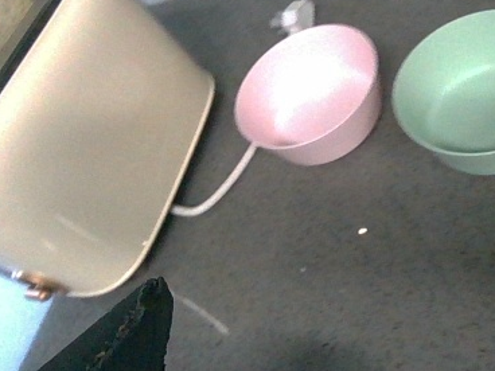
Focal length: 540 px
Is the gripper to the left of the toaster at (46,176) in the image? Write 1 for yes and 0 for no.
0
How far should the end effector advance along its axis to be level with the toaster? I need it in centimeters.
about 22.5 cm
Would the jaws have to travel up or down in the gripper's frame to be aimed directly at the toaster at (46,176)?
down
